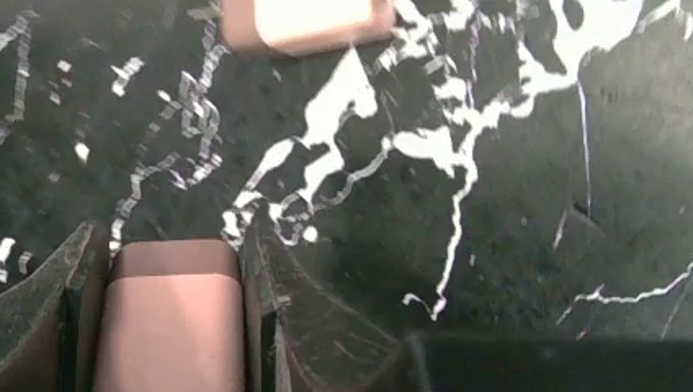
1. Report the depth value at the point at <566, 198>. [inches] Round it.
8 in
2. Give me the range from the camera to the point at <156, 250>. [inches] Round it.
5 in
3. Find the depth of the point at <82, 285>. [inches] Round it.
4 in
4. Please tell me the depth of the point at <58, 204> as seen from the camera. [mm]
261 mm
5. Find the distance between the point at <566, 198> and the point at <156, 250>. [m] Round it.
0.11 m
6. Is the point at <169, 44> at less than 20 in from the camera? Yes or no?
Yes
